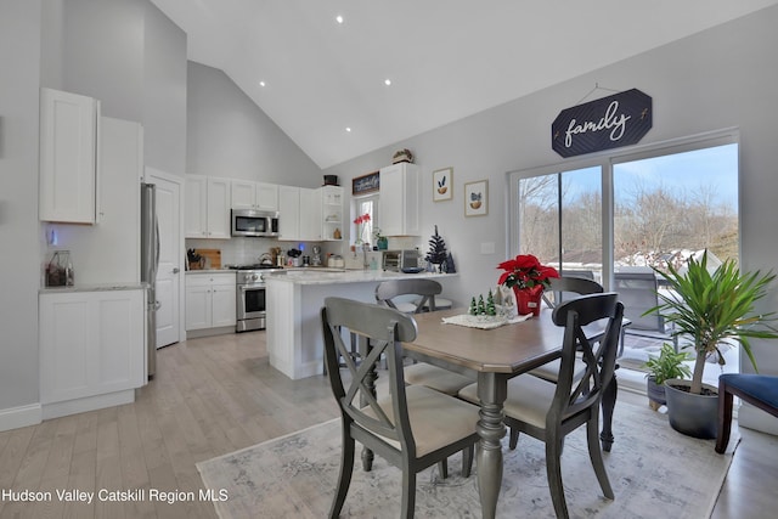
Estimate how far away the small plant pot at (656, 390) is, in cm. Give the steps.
Edges: (652, 375), (656, 410)
True size ≈ 25.7 cm
Size in pixels = √((656 - 652)² + (410 - 375)²) = 35 px
Focal length ≈ 360 px
Depth = focal length · true size / size in pixels = 360 · 25.7 / 35 = 264.3 cm
